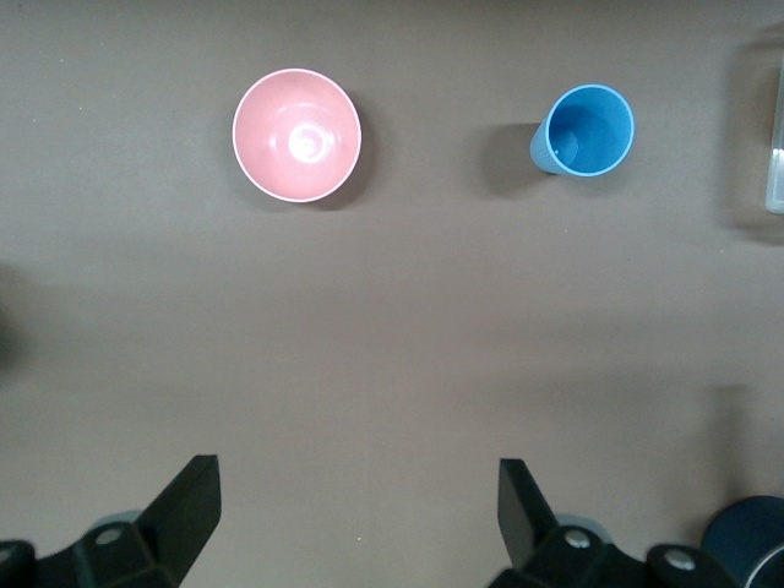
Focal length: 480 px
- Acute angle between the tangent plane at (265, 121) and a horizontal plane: 47°
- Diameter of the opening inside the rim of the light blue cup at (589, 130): 8 cm
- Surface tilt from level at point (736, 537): 84°
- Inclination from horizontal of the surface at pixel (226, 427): 0°
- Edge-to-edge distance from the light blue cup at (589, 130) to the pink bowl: 18 cm
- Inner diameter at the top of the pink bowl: 13 cm
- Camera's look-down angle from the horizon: 82°
